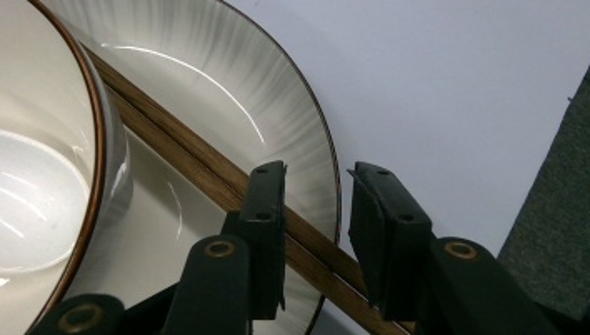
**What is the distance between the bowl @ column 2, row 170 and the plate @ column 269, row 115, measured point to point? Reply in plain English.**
My estimate is 92mm.

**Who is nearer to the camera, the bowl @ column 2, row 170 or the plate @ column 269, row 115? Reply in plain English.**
Looks like the bowl.

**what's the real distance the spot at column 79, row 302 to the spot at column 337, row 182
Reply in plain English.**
That's roughly 85mm.

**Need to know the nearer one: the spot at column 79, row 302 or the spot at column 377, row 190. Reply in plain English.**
The spot at column 79, row 302 is closest.

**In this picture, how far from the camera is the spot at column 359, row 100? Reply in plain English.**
Around 176mm.

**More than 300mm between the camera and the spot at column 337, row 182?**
Nope.

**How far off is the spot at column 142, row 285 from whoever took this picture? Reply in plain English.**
That's 134mm.

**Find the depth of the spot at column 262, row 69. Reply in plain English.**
I'd estimate 146mm.

